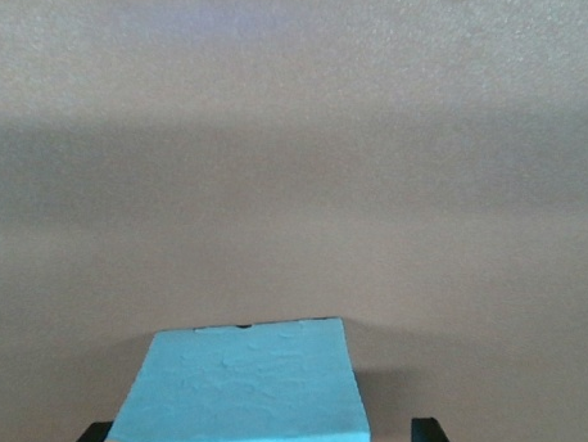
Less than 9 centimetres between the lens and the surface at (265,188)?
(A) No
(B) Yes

(A)

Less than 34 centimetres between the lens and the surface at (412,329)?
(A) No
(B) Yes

(B)

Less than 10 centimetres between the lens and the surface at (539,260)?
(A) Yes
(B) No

(B)

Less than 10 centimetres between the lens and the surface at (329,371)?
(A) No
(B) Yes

(A)

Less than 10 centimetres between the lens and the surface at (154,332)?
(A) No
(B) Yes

(A)

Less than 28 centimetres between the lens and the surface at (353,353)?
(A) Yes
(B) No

(A)

